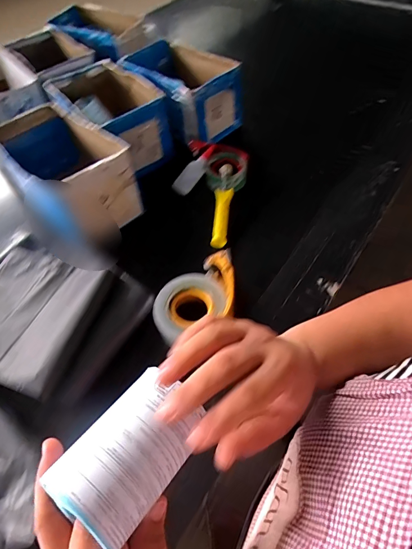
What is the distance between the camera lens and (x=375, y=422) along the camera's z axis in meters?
0.251

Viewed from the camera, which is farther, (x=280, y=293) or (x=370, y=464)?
(x=280, y=293)

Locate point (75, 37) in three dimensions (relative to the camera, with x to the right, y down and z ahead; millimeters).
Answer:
(-348, -632, 943)

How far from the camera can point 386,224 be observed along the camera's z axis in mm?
1278

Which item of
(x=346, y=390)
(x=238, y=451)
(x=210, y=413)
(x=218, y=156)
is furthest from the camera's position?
(x=218, y=156)

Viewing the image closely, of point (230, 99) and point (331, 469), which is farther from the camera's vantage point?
point (230, 99)

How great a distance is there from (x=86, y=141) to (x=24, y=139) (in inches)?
4.54

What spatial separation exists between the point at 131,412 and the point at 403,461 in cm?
17.6

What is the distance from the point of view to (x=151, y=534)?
9.60 inches

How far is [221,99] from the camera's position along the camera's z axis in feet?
2.636

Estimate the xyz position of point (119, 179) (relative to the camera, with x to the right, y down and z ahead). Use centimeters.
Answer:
(-16.1, -17.7, 65.4)

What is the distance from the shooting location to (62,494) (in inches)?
8.28

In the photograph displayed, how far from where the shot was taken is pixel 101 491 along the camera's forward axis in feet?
0.694

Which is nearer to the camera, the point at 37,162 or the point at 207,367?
the point at 207,367

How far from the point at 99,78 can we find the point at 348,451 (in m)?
0.901

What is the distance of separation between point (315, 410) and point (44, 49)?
116.8 centimetres

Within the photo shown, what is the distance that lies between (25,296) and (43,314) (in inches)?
2.09

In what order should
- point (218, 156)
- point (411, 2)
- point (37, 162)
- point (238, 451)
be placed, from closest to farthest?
point (238, 451)
point (37, 162)
point (218, 156)
point (411, 2)

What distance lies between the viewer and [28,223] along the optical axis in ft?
2.567

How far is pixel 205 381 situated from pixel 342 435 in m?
0.120

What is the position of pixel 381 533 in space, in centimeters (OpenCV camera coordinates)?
(9.6, 14.1, 19.3)

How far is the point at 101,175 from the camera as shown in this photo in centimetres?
61.1

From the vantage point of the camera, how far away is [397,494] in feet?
0.662
